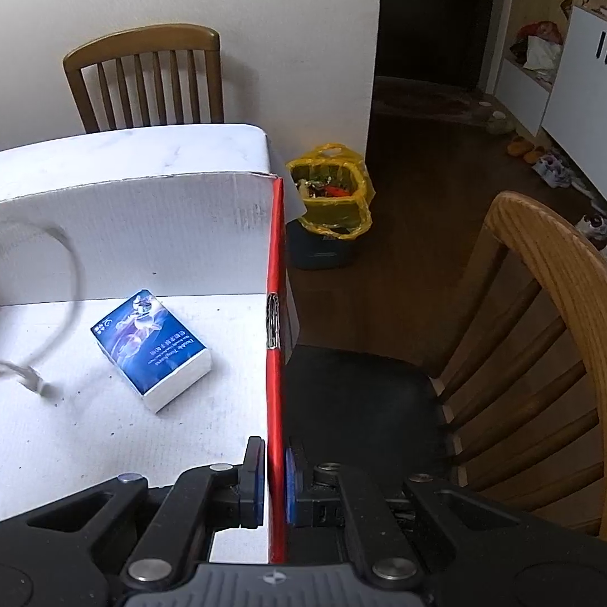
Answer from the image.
Suppose the image were accidentally flipped top-to-bottom. On which side of centre would the box at (144, 221) then be, left or right? Answer in JSON.
Answer: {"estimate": "left"}
Would swinging the camera right bring the blue pack closer to the middle of the image? Answer in JSON.
Answer: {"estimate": "no"}
Would the horizontal pixel coordinate of the centre be smaller than that of the box at (144, 221)? Answer in JSON.
Answer: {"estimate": "no"}
Where would you grab the blue pack, its right or left side, to pull it in toward the middle of the image? Answer in JSON.
Answer: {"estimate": "right"}
